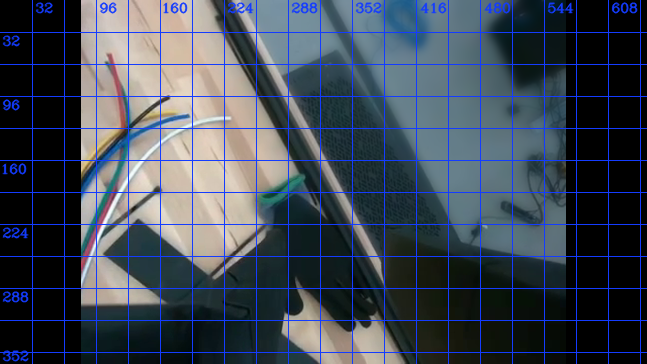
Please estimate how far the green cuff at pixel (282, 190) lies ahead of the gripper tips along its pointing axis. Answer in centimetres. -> about 29.6cm
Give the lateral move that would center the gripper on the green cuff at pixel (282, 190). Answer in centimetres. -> left: 3.7cm
